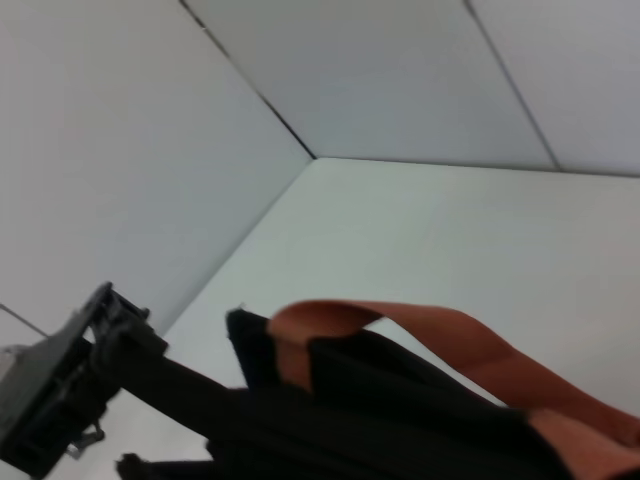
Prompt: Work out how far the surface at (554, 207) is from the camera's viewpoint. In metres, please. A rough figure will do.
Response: about 0.51m

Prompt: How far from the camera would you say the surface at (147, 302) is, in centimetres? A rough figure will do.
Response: about 79cm

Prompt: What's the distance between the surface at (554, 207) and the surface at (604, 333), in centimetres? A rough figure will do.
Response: about 14cm

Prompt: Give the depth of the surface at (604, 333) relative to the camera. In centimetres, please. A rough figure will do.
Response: about 41cm

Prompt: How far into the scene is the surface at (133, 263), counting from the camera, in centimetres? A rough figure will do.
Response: about 78cm

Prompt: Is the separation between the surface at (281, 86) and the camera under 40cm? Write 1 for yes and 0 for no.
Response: 0

